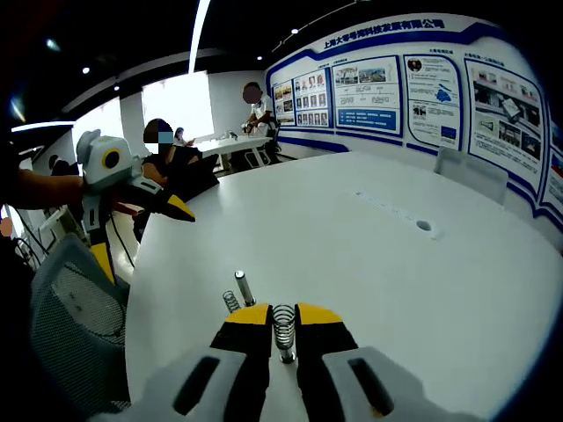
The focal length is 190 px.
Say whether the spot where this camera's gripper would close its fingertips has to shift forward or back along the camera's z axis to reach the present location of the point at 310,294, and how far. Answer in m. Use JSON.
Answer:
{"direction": "forward", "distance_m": 0.104}

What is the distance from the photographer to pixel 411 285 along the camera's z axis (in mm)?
213

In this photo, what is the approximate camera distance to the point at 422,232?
0.314 m

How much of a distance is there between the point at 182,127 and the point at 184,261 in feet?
14.720

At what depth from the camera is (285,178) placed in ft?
2.130

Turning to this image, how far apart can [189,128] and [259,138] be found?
2.642 meters

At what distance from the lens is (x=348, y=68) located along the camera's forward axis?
186.3 cm

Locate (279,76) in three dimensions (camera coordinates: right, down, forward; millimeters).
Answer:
(-124, -3215, 3349)

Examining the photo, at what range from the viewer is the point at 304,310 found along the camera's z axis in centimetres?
9.7

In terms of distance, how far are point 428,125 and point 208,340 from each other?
7.486 ft

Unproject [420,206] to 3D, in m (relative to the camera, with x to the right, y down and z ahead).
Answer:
(0.372, -0.031, 0.408)

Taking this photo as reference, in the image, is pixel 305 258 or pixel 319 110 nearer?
pixel 305 258

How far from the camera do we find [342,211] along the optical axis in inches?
16.47

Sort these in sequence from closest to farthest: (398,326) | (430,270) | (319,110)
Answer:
1. (398,326)
2. (430,270)
3. (319,110)

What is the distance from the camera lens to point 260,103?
7.739 ft

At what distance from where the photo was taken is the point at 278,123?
2.725 meters

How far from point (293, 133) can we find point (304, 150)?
20.77 inches

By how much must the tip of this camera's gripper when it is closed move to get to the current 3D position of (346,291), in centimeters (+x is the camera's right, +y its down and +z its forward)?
(7.9, 3.8, 10.2)

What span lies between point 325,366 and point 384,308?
19.7 cm

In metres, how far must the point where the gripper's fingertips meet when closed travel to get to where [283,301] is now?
0.109

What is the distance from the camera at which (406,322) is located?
16.5 centimetres

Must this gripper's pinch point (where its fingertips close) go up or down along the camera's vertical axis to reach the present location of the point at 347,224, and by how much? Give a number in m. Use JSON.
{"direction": "up", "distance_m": 0.047}

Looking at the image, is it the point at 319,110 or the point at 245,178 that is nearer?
the point at 245,178

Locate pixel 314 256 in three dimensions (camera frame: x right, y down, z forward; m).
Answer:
(0.049, 0.063, 0.296)

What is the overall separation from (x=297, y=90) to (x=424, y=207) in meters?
3.626

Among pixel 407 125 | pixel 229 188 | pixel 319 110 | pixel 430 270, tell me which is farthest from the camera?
pixel 319 110

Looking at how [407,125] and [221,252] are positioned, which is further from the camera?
[407,125]
